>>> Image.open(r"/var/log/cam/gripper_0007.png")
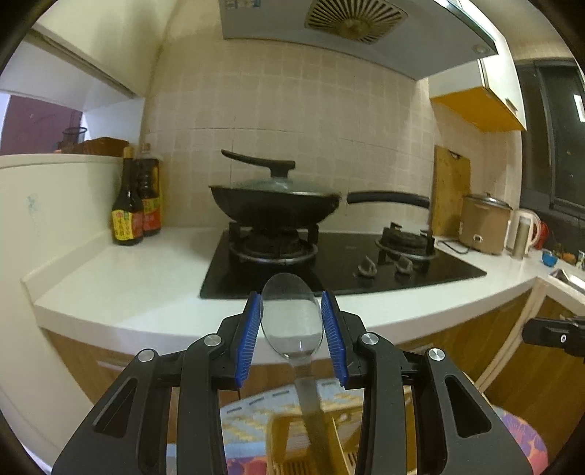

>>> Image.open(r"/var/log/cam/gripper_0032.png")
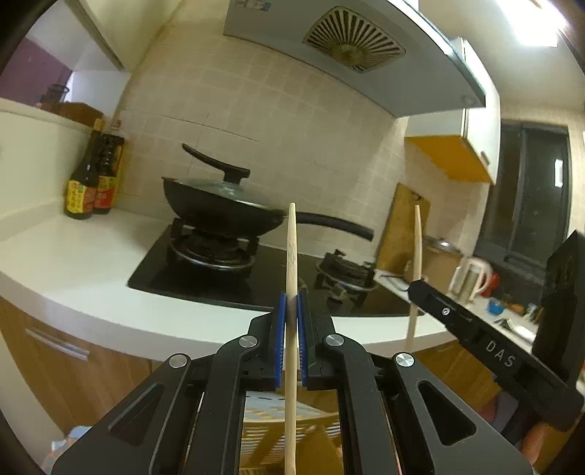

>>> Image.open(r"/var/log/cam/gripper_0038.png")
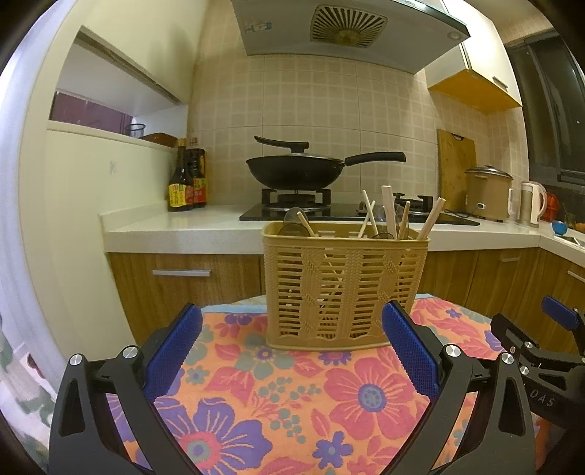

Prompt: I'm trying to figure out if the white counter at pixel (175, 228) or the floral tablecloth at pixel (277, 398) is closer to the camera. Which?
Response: The floral tablecloth is closer.

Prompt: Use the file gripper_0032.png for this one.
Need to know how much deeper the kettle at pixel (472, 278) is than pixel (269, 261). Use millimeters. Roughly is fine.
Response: 194 millimeters, approximately.

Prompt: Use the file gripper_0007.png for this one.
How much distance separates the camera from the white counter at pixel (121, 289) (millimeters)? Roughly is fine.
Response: The camera is 305 millimeters from the white counter at pixel (121, 289).

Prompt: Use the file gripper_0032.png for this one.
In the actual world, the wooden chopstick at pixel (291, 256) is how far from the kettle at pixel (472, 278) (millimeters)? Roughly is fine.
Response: It's about 1116 millimeters.

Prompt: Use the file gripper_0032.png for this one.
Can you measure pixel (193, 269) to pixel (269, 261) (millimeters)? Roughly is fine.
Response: Just about 254 millimeters.

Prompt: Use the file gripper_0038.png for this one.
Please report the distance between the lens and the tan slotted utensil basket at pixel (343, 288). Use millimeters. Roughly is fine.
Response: Looks like 232 millimeters.

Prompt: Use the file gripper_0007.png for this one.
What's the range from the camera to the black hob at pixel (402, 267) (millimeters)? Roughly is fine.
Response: Roughly 456 millimeters from the viewpoint.

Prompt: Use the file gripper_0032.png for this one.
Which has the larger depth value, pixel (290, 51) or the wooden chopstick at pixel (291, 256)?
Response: My answer is pixel (290, 51).

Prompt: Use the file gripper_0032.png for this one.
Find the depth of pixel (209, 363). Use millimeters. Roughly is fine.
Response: That's 66 millimeters.

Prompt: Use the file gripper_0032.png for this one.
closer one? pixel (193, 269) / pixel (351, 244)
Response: Pixel (193, 269) is closer.

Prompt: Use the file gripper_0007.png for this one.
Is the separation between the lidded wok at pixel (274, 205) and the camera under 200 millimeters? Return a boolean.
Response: false

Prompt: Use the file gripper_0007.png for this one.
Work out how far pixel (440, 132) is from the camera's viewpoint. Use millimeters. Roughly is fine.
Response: About 862 millimeters.

